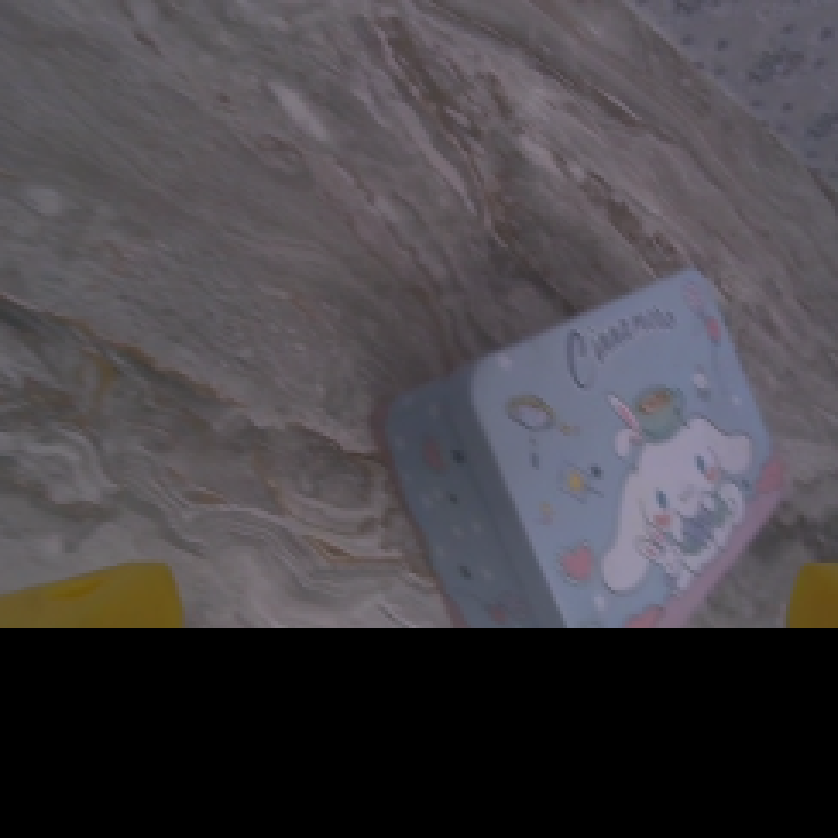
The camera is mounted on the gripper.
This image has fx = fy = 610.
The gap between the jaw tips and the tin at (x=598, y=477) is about 14.5 centimetres.
